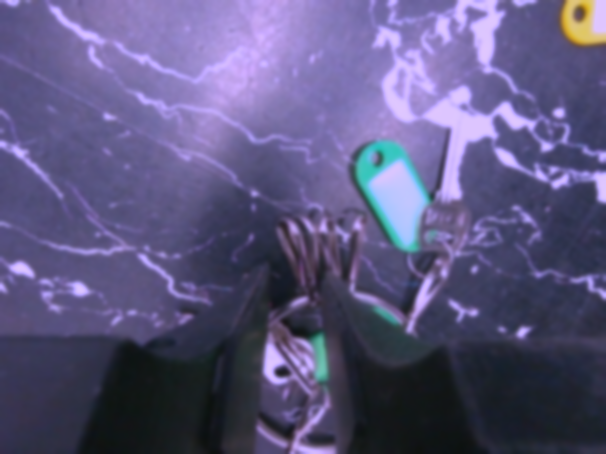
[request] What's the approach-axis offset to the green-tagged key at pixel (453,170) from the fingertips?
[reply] 3 centimetres
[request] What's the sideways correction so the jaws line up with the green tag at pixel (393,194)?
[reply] right: 4 centimetres
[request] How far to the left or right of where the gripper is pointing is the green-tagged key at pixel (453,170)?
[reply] right: 6 centimetres
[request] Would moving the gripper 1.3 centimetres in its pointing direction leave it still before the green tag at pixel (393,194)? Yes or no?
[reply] yes
